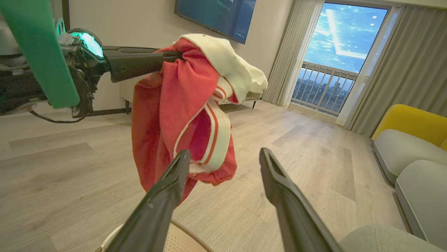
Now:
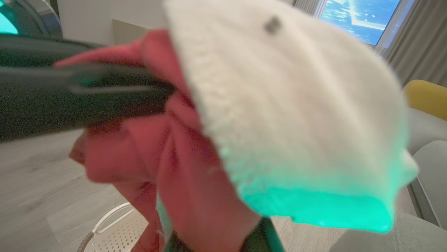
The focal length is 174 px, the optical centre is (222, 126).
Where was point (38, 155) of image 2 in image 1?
[42, 175]
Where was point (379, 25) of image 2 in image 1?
[361, 54]
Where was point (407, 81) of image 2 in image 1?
[389, 106]
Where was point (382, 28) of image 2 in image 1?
[363, 57]
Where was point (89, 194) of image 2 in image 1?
[92, 214]
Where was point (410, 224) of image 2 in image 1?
[389, 233]
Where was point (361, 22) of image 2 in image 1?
[345, 52]
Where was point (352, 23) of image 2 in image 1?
[337, 52]
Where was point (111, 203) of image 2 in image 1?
[114, 222]
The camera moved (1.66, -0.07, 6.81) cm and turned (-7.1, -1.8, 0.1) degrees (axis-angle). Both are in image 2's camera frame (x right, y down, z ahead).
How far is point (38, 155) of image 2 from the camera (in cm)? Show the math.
In image 1: (42, 175)
Lens distortion: too large to triangulate
Depth by eye ≈ 71.3 cm
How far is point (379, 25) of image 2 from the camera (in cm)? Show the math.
In image 1: (361, 54)
Lens distortion: too large to triangulate
Depth by eye ≈ 272.9 cm
